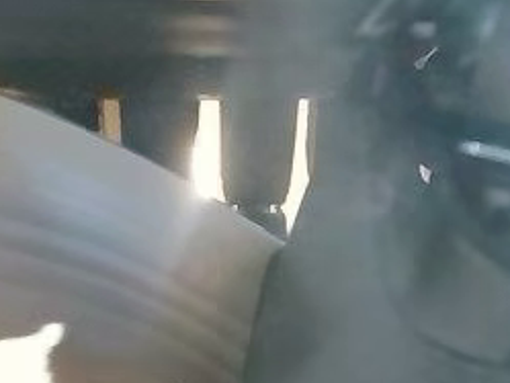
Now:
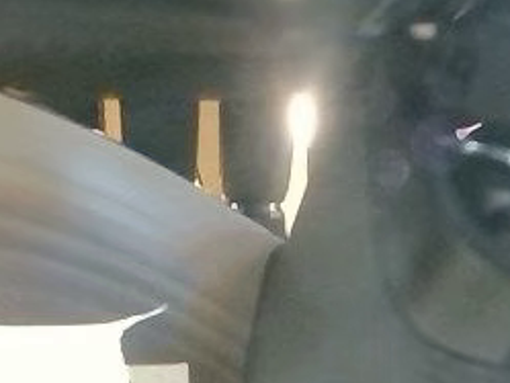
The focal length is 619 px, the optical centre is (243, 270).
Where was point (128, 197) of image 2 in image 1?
moved
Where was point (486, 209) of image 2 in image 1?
on the gripper
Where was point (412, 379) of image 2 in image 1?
on the gripper
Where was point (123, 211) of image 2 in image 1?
moved
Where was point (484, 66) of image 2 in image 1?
on the gripper
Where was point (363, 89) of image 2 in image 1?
on the gripper
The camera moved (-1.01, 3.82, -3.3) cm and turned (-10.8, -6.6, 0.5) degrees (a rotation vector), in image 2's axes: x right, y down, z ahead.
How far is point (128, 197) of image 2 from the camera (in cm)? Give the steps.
Same point in image 1: it moved, so can't triangulate
Estimated depth ≈ 8.8 cm
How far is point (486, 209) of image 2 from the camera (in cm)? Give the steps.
Same point in image 1: it moves with the camera, so can't triangulate
Estimated depth ≈ 4.8 cm
